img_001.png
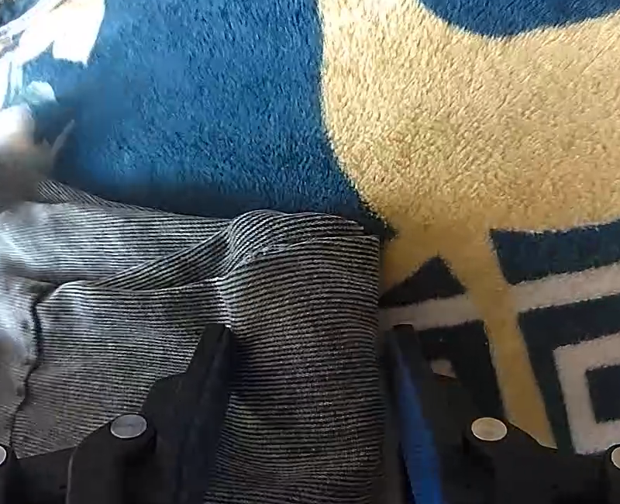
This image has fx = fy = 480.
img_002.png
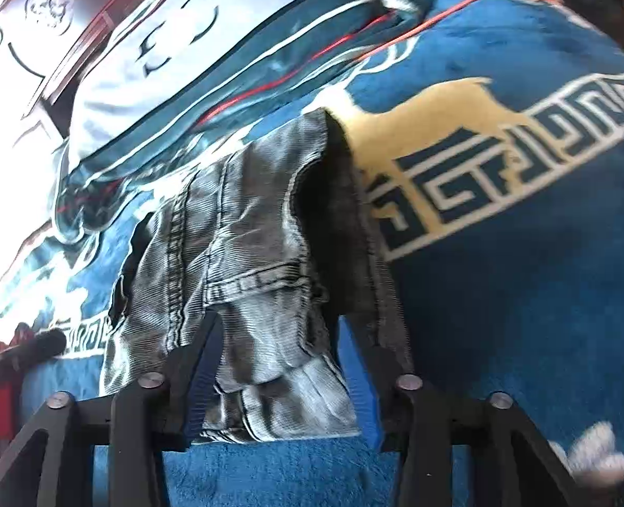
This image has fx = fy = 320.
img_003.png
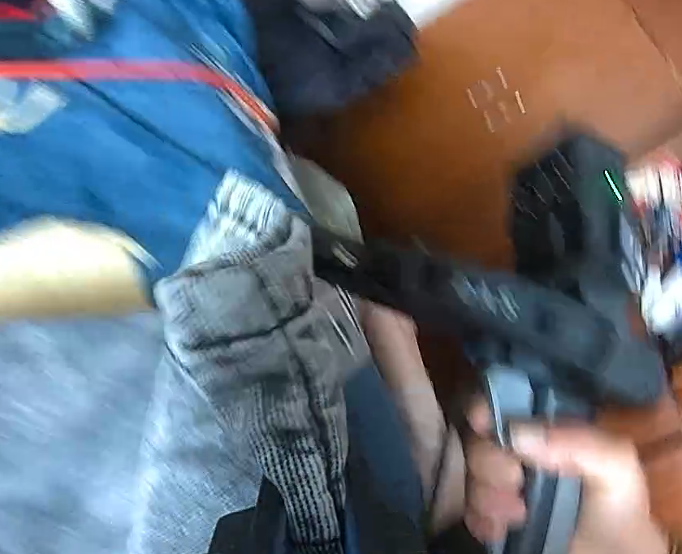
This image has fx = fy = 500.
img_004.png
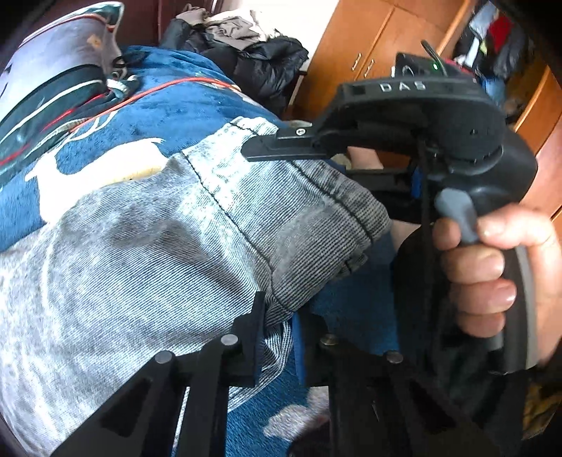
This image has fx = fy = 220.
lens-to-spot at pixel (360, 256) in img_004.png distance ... 10.8 cm
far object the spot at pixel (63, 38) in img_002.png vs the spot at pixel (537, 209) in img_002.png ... the spot at pixel (63, 38) in img_002.png
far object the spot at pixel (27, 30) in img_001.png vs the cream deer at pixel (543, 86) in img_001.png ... the spot at pixel (27, 30) in img_001.png
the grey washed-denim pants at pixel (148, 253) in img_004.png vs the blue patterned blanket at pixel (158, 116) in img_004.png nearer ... the grey washed-denim pants
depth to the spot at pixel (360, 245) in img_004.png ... 10.0 cm
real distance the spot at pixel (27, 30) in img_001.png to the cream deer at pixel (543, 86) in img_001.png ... 26.5 cm
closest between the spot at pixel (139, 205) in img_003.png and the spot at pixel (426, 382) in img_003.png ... the spot at pixel (139, 205) in img_003.png
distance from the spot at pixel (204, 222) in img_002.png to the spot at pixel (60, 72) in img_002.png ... 91.6 cm
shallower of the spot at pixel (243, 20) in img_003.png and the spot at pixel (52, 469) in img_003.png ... the spot at pixel (52, 469) in img_003.png
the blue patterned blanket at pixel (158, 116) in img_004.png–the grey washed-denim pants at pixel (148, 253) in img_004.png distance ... 18.8 cm
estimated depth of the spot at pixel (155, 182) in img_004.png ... 14.1 cm
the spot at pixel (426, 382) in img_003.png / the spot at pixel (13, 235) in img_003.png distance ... 35.2 cm
